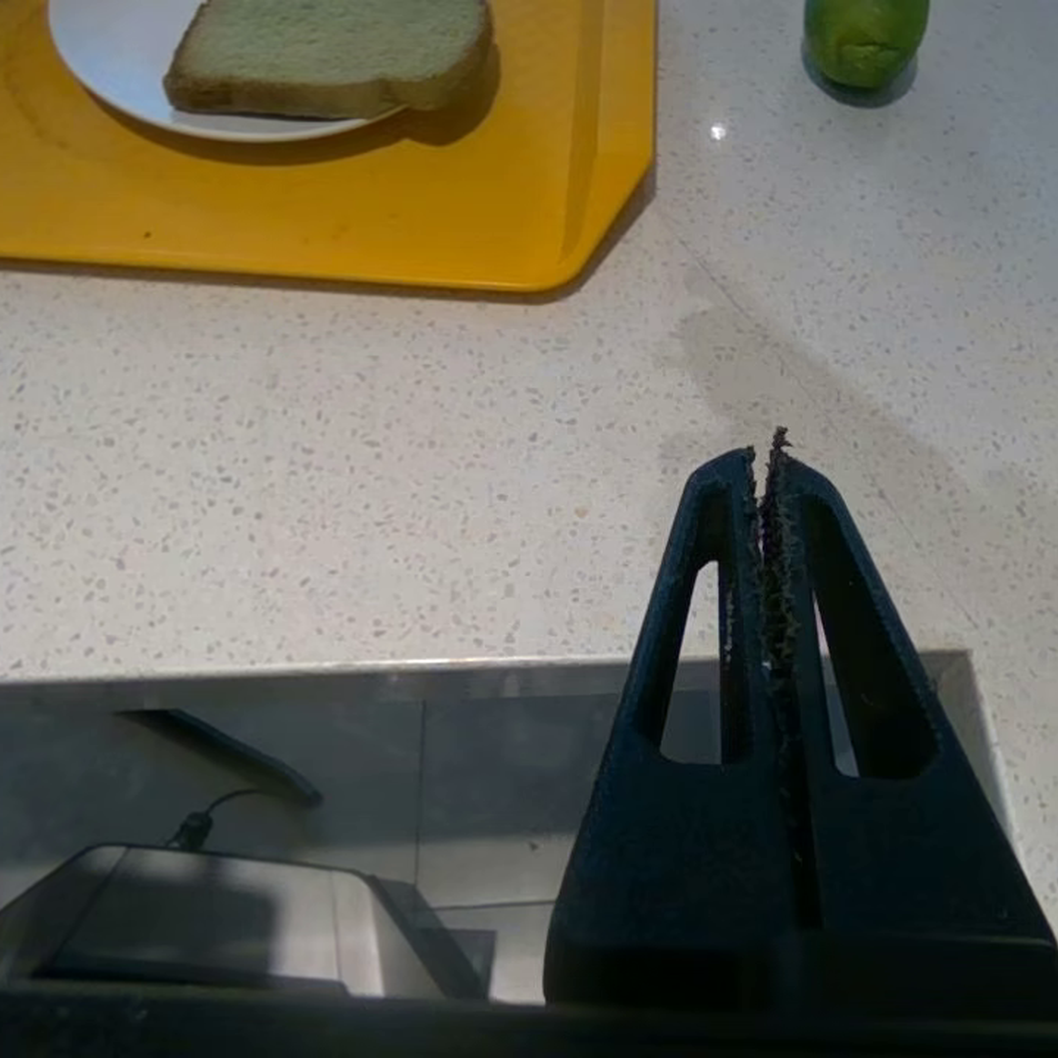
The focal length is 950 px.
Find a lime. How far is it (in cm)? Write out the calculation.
Pixel: (854, 46)
Endpoints: (805, 44), (919, 44)
Size in pixels = 919 - 805 = 114 px
Physical size ≈ 5.6 cm
Distance from the camera = focal length * physical size / size in pixels = 950 * 5.6 / 114 = 46.7 cm
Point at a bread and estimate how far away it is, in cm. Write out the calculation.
Pixel: (338, 60)
Endpoints: (174, 59), (485, 59)
Size in pixels = 485 - 174 = 311 px
Physical size ≈ 13.8 cm
Distance from the camera = focal length * physical size / size in pixels = 950 * 13.8 / 311 = 42.2 cm
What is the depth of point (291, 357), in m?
0.39
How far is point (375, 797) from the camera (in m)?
1.13
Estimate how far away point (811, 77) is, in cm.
50.3
